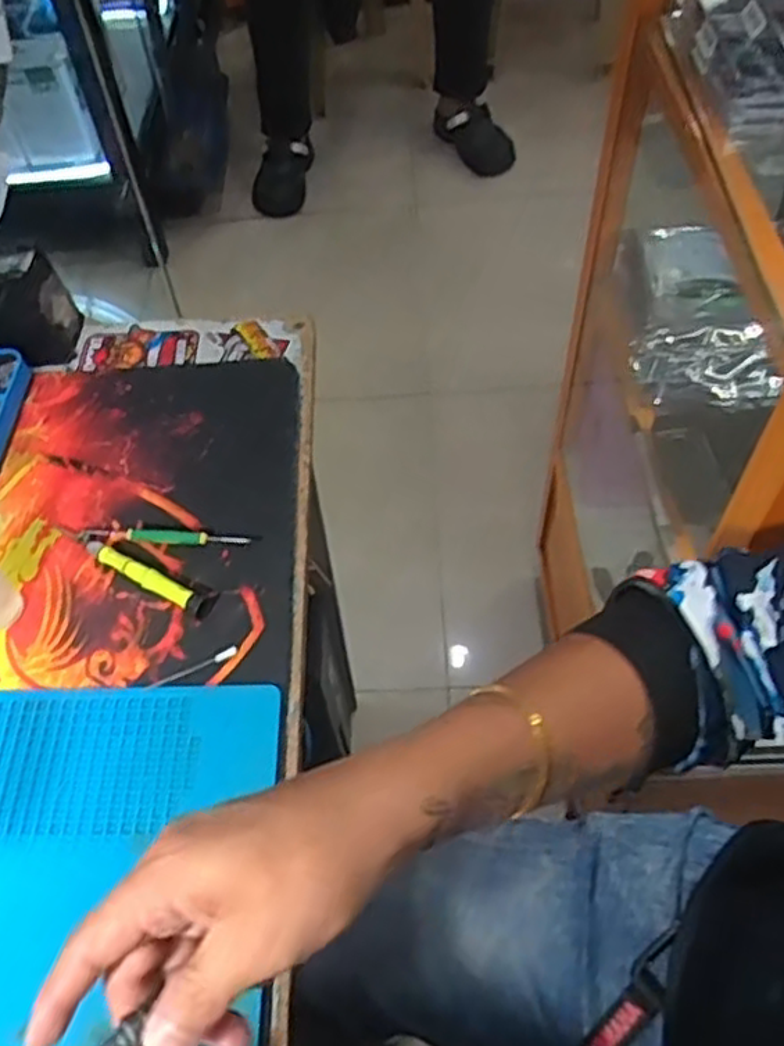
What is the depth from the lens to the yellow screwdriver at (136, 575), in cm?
55.1
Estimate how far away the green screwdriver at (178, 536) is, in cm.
56.2
